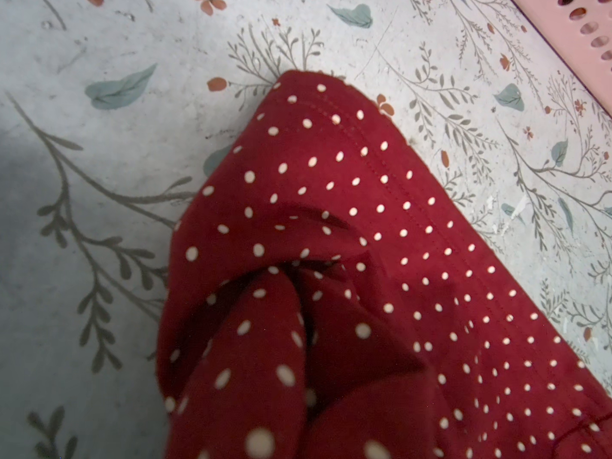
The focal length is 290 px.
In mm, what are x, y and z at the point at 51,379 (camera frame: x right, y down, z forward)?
(-73, 40, 78)

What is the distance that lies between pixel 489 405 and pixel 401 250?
0.294 feet

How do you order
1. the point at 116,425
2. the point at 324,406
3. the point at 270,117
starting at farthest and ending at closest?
the point at 270,117
the point at 116,425
the point at 324,406

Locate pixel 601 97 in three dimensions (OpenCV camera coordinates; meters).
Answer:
(0.249, -0.105, 0.262)

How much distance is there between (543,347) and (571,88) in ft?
0.68

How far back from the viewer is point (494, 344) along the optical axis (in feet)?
0.54

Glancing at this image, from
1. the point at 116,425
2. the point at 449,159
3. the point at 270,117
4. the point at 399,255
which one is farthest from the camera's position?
the point at 449,159

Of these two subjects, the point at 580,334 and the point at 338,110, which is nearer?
the point at 338,110

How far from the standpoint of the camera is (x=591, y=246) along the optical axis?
0.23 metres

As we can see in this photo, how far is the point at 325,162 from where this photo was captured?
11.8 centimetres

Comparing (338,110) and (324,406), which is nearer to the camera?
(324,406)

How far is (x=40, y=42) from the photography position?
3.42 inches

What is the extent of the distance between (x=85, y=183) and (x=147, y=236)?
0.081 feet

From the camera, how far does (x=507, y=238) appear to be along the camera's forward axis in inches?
7.30

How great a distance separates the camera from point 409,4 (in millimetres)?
174

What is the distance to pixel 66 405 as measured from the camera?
7.9cm

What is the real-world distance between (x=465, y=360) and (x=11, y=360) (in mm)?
178

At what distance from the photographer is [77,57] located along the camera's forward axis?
9.1 centimetres

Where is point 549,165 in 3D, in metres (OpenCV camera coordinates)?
(0.173, -0.043, 0.220)

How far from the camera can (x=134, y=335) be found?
8.9 centimetres

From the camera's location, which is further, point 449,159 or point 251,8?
point 449,159

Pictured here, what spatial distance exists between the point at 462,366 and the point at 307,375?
11.3cm

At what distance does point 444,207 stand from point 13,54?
0.18m
